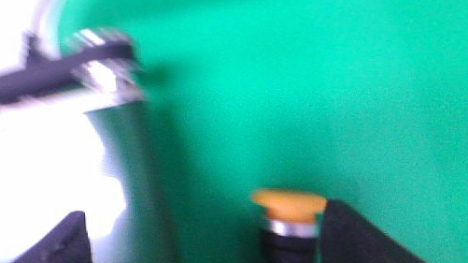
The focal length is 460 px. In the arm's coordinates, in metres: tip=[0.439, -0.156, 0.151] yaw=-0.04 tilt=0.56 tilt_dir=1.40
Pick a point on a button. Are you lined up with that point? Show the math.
Button: pixel (284, 260)
Where the gripper would land: (194, 224)
Gap right in the image ≈ 0.041 m
Gap up in the image ≈ -0.016 m
Image right, in the arm's axes = (cos(yaw), sin(yaw)) = (cos(-0.04), sin(-0.04)) = (0.999, -0.040)
Image up, in the arm's axes = (-sin(yaw), cos(yaw)) = (0.040, 0.999)
Move = gap right × image right + gap up × image up = 0.041 × (0.999, -0.040) + (-0.016) × (0.040, 0.999) = (0.040, -0.018) m
New position = tip + move = (0.439, -0.156) + (0.040, -0.018) = (0.479, -0.174) m
Distance to move = √(0.040² + (-0.018)²) = 0.044 m
Lined up (within 0.02 m)? 0.044 ≥ 0.02, so no
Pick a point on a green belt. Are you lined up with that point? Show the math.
Green belt: pixel (354, 69)
Where the gripper would land: (194, 224)
Gap right in the image ≈ 0.087 m
Gap up in the image ≈ 0.079 m
Image right, in the arm's axes = (cos(yaw), sin(yaw)) = (cos(-0.04), sin(-0.04)) = (0.999, -0.040)
Image up, in the arm's axes = (-sin(yaw), cos(yaw)) = (0.040, 0.999)
Move = gap right × image right + gap up × image up = 0.087 × (0.999, -0.040) + 0.079 × (0.040, 0.999) = (0.090, 0.075) m
New position = tip + move = (0.439, -0.156) + (0.090, 0.075) = (0.529, -0.081) m
Distance to move = √(0.090² + 0.075²) = 0.117 m
Lined up (within 0.02 m)? 0.117 ≥ 0.02, so no
